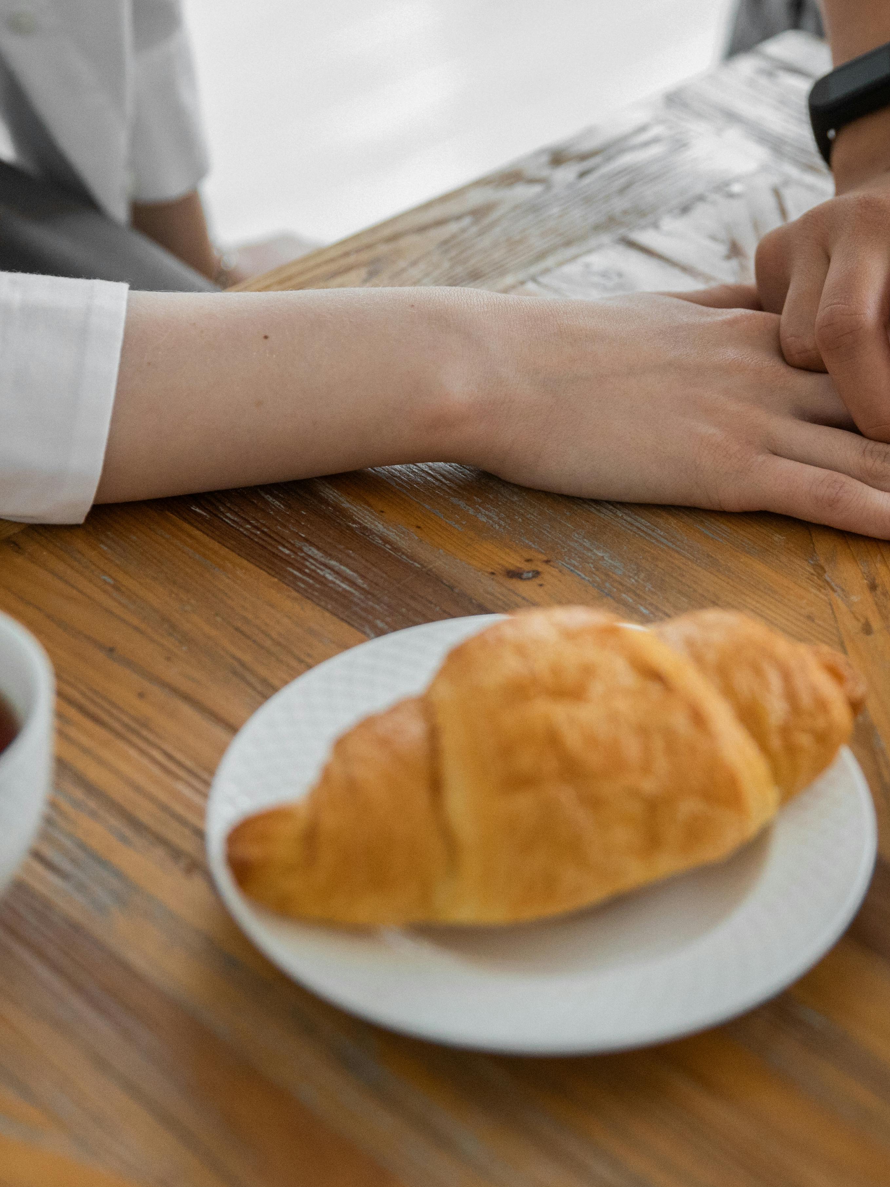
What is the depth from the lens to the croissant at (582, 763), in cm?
44.3
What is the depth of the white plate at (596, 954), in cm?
44.8
